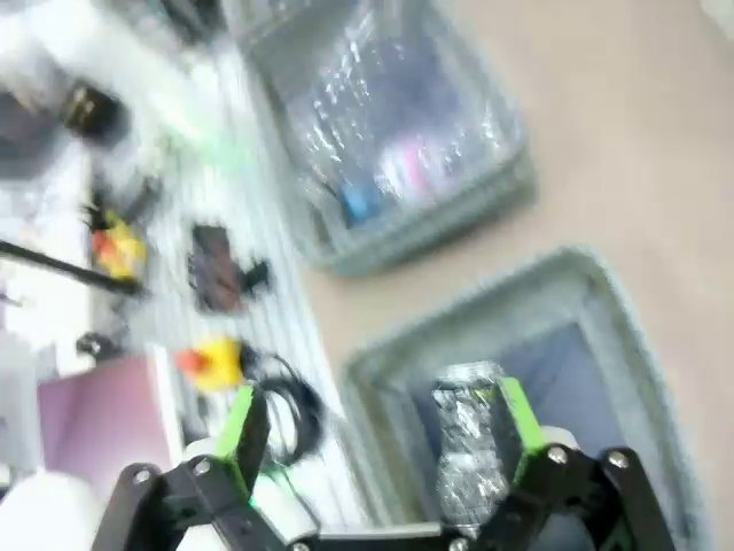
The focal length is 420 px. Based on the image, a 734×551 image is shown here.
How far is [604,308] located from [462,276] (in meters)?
0.13

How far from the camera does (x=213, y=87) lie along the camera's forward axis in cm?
82.1

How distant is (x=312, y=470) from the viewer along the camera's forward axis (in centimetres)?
54.0

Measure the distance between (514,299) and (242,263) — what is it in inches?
18.99

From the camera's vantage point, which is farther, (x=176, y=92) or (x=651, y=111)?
(x=176, y=92)

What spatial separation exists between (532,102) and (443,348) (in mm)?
264

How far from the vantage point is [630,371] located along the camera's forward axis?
28.3cm

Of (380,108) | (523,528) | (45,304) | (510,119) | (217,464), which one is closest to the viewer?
(523,528)

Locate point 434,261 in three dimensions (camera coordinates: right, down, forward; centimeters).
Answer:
(6.3, -2.2, 39.1)

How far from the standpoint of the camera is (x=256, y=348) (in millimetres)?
628

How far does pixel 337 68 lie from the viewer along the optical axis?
474 millimetres

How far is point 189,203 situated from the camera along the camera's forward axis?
77.4 centimetres

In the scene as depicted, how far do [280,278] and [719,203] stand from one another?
0.58 meters

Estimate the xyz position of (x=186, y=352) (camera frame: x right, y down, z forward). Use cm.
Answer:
(-26.8, 10.0, 57.1)

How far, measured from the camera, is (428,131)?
416 mm

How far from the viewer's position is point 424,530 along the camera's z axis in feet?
0.26

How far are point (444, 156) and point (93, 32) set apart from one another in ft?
2.08

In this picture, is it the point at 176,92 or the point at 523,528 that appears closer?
the point at 523,528

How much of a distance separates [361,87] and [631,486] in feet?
1.58

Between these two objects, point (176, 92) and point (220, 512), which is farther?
point (176, 92)

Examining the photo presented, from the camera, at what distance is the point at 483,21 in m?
0.42

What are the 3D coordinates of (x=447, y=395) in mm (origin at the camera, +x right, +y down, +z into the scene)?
(62, 85, 310)

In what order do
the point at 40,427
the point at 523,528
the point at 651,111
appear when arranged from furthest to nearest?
the point at 40,427 > the point at 651,111 > the point at 523,528
